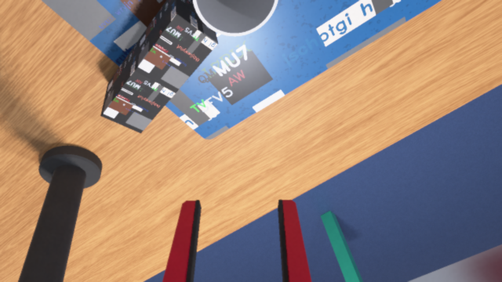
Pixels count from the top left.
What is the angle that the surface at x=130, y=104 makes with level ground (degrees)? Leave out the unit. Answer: 0
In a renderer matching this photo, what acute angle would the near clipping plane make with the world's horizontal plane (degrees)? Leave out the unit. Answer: 46
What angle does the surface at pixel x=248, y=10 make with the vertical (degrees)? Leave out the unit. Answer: 1
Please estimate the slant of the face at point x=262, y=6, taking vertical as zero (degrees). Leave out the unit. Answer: 0
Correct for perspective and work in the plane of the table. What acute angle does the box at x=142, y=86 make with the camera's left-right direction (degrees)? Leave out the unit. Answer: 47
